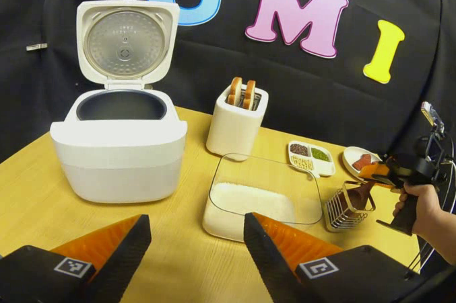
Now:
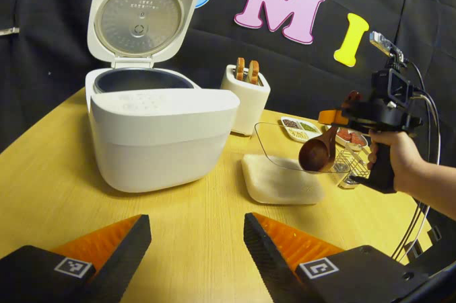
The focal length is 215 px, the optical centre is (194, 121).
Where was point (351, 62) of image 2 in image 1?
[384, 79]
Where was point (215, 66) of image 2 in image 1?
[222, 84]
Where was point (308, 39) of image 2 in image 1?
[330, 53]
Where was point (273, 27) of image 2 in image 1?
[288, 40]
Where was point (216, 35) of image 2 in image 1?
[227, 50]
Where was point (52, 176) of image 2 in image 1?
[42, 178]
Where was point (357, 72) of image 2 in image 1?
[392, 89]
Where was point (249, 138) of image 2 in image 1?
[239, 163]
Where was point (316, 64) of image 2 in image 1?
[341, 80]
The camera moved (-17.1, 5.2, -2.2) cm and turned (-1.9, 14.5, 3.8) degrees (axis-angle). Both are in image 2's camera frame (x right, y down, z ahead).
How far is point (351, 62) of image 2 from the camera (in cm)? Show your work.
Same point in image 1: (384, 79)
Lens distortion: too large to triangulate
Depth ≈ 78.9 cm
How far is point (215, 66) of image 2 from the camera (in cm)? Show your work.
Same point in image 1: (222, 84)
Lens distortion: too large to triangulate
Depth ≈ 80.6 cm
